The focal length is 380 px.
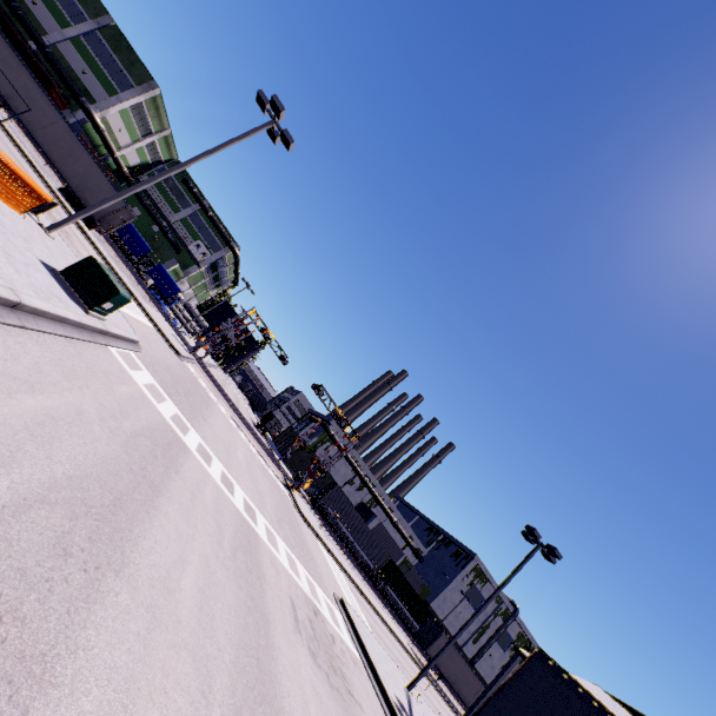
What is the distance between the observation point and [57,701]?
2.99 meters

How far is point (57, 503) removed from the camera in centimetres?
464

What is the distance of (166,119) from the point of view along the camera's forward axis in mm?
51847

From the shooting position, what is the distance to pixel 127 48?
148 ft

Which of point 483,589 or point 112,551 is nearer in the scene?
point 112,551

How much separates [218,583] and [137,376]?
8127 mm

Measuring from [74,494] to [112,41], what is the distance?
2380 inches

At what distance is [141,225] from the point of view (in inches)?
2052

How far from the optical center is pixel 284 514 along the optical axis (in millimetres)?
22459

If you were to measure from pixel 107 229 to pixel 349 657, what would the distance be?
33772 millimetres

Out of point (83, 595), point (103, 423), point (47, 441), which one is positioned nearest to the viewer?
point (83, 595)

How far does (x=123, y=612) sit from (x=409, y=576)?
64771 millimetres

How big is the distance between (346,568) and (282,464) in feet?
71.2

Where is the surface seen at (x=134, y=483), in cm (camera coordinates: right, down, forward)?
(-413, 234, 698)

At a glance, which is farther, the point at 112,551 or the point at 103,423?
the point at 103,423

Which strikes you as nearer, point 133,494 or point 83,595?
point 83,595

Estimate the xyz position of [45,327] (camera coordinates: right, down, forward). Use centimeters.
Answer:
(-658, -61, 803)

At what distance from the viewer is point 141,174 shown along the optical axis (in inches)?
2335

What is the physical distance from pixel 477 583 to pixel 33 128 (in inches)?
3041

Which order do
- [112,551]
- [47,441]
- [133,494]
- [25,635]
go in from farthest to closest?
1. [133,494]
2. [47,441]
3. [112,551]
4. [25,635]

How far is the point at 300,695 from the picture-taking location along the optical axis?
7.17m

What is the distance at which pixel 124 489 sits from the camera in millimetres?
6454

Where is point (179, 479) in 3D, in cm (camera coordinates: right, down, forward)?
(-445, 306, 940)
